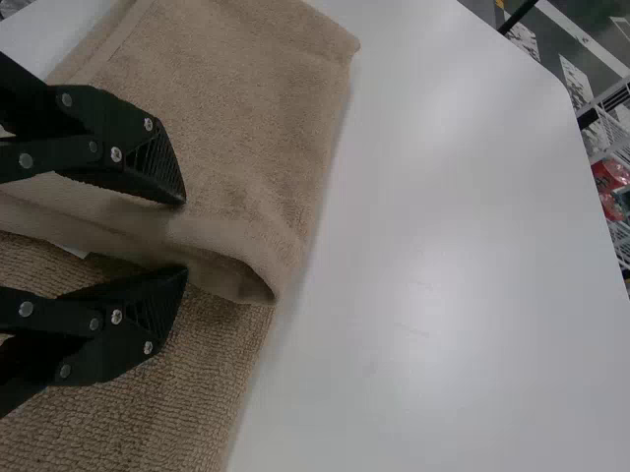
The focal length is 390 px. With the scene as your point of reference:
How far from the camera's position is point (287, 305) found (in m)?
0.235

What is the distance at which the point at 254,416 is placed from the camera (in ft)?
0.644

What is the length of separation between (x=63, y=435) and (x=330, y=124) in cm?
25.8

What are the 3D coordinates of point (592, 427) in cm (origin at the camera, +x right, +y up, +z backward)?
(21.4, -15.3, -30.2)

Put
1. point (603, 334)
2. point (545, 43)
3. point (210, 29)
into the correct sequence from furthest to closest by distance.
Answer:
point (545, 43), point (603, 334), point (210, 29)

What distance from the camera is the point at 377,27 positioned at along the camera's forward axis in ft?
1.506

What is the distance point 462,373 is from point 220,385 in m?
0.171

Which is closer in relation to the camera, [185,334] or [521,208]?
[185,334]

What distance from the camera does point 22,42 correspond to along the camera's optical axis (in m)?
0.234

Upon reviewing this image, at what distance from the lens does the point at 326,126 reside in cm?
30.7

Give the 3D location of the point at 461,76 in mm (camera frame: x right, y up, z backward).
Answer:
(185, 206, -503)

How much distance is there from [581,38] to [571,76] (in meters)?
1.223

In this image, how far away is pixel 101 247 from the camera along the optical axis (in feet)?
0.633

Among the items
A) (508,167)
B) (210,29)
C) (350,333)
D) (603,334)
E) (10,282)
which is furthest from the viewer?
(508,167)

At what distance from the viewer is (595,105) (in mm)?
1276

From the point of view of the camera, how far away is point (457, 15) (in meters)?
0.600

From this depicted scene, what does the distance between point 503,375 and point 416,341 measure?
0.264 feet

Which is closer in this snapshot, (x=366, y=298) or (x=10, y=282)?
(x=10, y=282)

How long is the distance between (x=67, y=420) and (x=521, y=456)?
0.271 m

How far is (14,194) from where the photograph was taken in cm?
17.5

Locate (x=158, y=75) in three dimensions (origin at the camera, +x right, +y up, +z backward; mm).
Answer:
(-109, 108, -261)

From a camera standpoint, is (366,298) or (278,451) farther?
(366,298)
